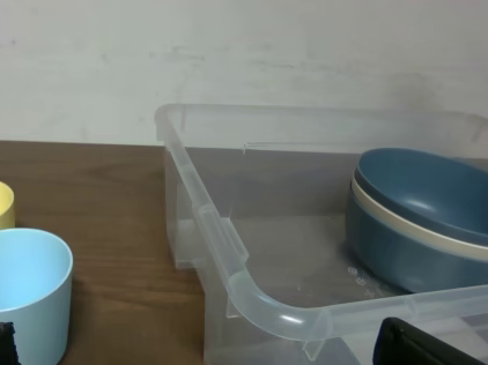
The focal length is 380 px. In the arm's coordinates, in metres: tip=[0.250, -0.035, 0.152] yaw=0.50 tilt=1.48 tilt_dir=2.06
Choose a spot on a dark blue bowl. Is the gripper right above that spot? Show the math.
Dark blue bowl: at (446, 195)
Where the gripper would land: below the image
Offset right in the image ≈ 0.301 m
Offset up in the image ≈ 0.299 m
Image right, in the arm's axes = (cos(yaw), sin(yaw)) = (cos(0.50), sin(0.50)) = (0.878, 0.479)
Image up, in the arm's axes = (-sin(yaw), cos(yaw)) = (-0.479, 0.878)
Move = offset right * image right + offset up * image up = 0.301 * (0.878, 0.479) + 0.299 * (-0.479, 0.878) = (0.121, 0.407) m
Target = tip + move = (0.250, -0.035) + (0.121, 0.407) = (0.371, 0.372) m
Length of the move = sqrt(0.121^2 + 0.407^2) = 0.425 m
Lined up (within 0.02 m)? 0.425 >= 0.02, so no
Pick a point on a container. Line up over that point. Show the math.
Container: at (261, 161)
Where the gripper would land: below the image
Offset right in the image ≈ 0.091 m
Offset up in the image ≈ 0.318 m
Image right, in the arm's axes = (cos(yaw), sin(yaw)) = (cos(0.50), sin(0.50)) = (0.878, 0.479)
Image up, in the arm's axes = (-sin(yaw), cos(yaw)) = (-0.479, 0.878)
Move = offset right * image right + offset up * image up = 0.091 * (0.878, 0.479) + 0.318 * (-0.479, 0.878) = (-0.072, 0.323) m
Target = tip + move = (0.250, -0.035) + (-0.072, 0.323) = (0.178, 0.288) m
Length of the move = sqrt((-0.072)^2 + 0.323^2) = 0.331 m
Lined up already (within 0.02 m)? 0.331 >= 0.02, so no
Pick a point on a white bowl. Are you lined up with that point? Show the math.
White bowl: at (470, 251)
Where the gripper would land: below the image
Offset right in the image ≈ 0.242 m
Offset up in the image ≈ 0.179 m
Image right, in the arm's axes = (cos(yaw), sin(yaw)) = (cos(0.50), sin(0.50)) = (0.878, 0.479)
Image up, in the arm's axes = (-sin(yaw), cos(yaw)) = (-0.479, 0.878)
Move = offset right * image right + offset up * image up = 0.242 * (0.878, 0.479) + 0.179 * (-0.479, 0.878) = (0.127, 0.273) m
Target = tip + move = (0.250, -0.035) + (0.127, 0.273) = (0.377, 0.238) m
Length of the move = sqrt(0.127^2 + 0.273^2) = 0.301 m
Lined up (within 0.02 m)? 0.301 >= 0.02, so no
